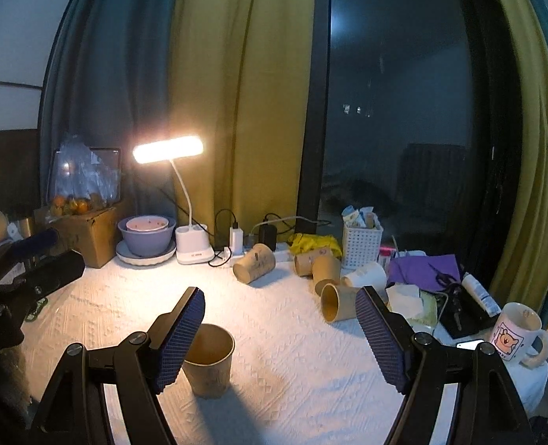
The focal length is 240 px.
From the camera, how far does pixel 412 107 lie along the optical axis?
0.734 m

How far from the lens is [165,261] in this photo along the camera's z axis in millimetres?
588

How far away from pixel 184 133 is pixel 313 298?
0.498 m

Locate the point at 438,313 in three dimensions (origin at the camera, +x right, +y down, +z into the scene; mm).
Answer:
(316, 177, 364)

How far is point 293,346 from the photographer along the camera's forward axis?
34.9cm

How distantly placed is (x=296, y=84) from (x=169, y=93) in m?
0.322

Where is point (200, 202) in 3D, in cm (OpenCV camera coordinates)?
(-19.6, -5.5, 63.0)

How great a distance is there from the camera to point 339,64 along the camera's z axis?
62.6cm

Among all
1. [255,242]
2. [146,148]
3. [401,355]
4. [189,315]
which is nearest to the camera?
[401,355]

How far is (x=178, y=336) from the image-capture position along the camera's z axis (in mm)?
80

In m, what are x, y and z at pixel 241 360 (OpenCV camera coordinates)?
(-0.049, 0.203, 0.312)

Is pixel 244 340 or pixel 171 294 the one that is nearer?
pixel 244 340

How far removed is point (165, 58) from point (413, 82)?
2.831 feet

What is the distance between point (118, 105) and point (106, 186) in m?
0.251

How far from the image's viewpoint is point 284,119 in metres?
0.571

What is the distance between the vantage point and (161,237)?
0.564 meters

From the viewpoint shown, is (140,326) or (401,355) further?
(140,326)

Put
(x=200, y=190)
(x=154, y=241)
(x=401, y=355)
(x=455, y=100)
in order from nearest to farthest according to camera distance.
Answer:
(x=401, y=355) → (x=154, y=241) → (x=200, y=190) → (x=455, y=100)

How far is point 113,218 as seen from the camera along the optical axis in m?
0.546

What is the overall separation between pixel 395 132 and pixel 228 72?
23.28 inches

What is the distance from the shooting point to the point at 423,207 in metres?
0.867

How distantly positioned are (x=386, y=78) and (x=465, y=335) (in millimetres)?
817

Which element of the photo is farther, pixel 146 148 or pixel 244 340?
pixel 146 148
